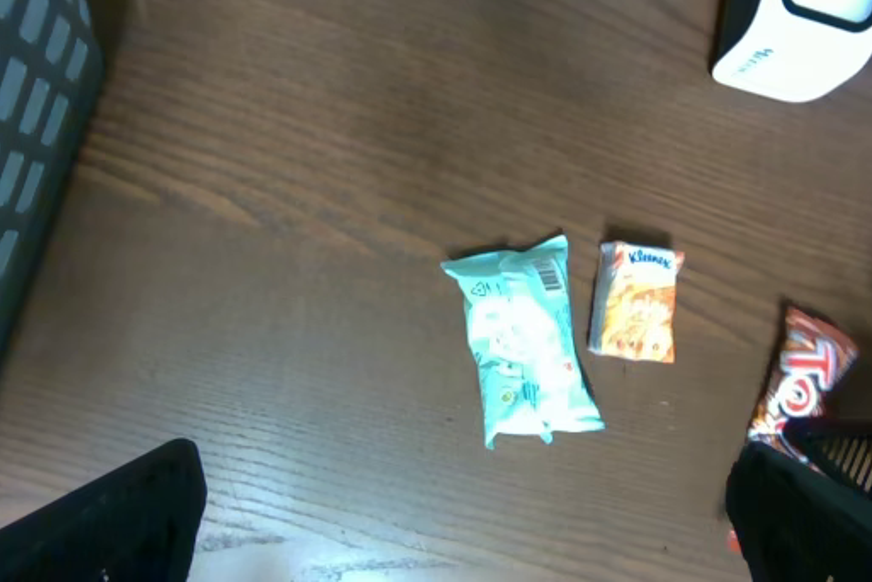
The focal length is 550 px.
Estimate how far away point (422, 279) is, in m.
0.359
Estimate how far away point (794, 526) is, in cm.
7.8
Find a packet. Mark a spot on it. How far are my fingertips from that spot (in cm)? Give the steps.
Where the fingertips would meet: pixel (457, 472), depth ≈ 9.5 cm
Packet: pixel (514, 283), depth ≈ 33.5 cm
Ahead = object depth - fingertip depth = 33.5 - 9.5 = 24.0 cm
Right of the fingertips ≈ 3.2 cm
Down from the fingertips ≈ -3.0 cm
Total distance = sqrt(ahead^2 + right^2 + down^2) = sqrt(24.0^2 + 3.2^2 + (-3.0)^2) = 24.4 cm
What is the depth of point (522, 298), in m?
0.332
